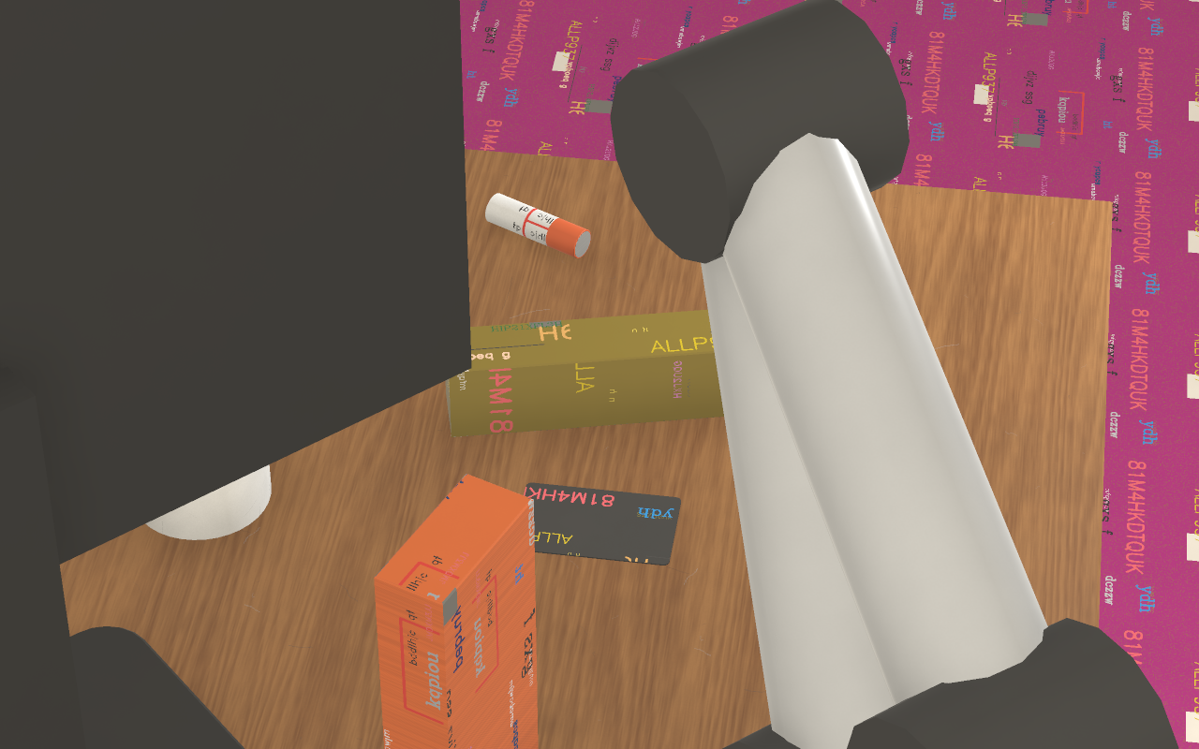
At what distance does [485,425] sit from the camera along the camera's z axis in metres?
1.875

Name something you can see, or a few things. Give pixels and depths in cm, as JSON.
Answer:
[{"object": "battery", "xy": [538, 226], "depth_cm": 200.0}]

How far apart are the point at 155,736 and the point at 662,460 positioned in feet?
1.113

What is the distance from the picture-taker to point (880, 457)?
4.103 feet

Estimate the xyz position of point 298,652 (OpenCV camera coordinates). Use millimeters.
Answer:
(-157, 145, 1750)

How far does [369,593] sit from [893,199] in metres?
0.456

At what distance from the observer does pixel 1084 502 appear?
1.838 metres

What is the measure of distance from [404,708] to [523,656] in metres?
0.075

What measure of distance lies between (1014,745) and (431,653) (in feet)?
1.420

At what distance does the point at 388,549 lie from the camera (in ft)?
5.936

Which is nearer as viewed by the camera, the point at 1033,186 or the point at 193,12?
the point at 193,12

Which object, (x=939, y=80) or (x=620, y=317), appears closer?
(x=620, y=317)

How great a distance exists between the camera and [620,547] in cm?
180.9

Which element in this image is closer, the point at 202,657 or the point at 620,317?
the point at 202,657

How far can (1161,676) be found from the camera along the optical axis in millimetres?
2879

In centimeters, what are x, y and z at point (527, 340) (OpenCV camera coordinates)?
(-4.0, -1.9, 186.7)

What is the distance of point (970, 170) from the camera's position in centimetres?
342.8

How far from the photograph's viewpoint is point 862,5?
365.7cm
